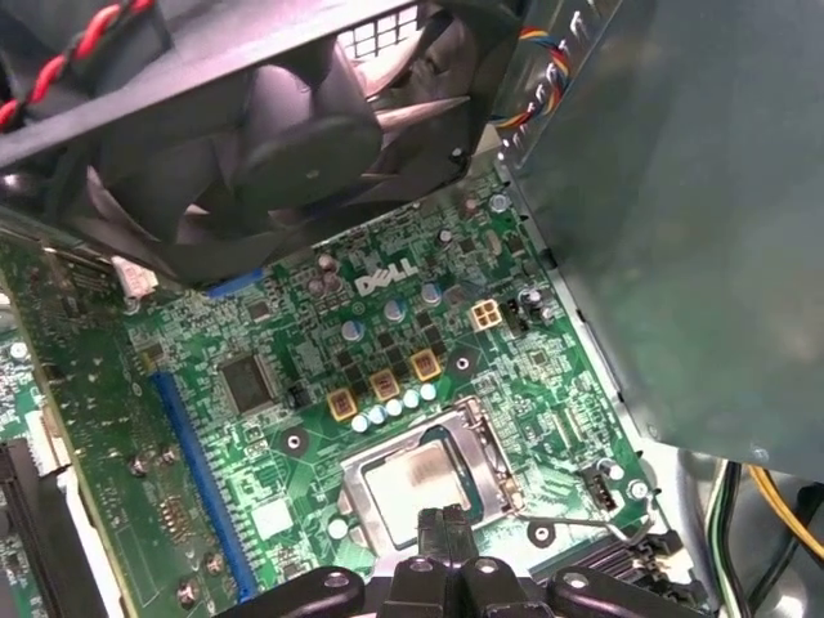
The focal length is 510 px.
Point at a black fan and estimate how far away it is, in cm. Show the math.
Position in the image: (229, 174)
Endpoints: (79, 236), (505, 65)
Apparent span = √((505 - 79)² + (236 - 65)²) = 459 px
Actual span ≈ 9.3 cm
Depth = focal length × actual span / apparent span = 510 × 9.3 / 459 = 10.3 cm
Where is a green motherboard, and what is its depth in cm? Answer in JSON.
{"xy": [399, 370], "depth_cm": 20.8}
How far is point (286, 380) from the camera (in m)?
0.206
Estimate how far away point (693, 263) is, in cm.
13.7
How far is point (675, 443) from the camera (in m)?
0.191
